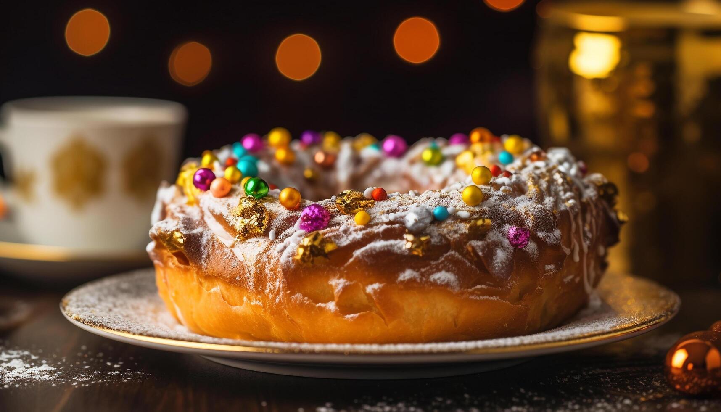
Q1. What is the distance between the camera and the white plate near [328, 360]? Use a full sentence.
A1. The range from the camera to the white plate near [328, 360] is 53.4 centimeters.

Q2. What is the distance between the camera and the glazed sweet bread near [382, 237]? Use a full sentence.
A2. The range from the camera to the glazed sweet bread near [382, 237] is 56.4 centimeters.

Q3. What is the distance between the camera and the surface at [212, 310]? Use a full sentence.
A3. The range from the camera to the surface at [212, 310] is 58.8 centimeters.

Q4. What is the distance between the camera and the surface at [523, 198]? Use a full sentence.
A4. The range from the camera to the surface at [523, 198] is 59.4 centimeters.

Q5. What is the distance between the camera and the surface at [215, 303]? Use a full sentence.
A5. The range from the camera to the surface at [215, 303] is 58.6 centimeters.

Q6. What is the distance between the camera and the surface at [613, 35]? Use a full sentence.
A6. The range from the camera to the surface at [613, 35] is 78.4 centimeters.

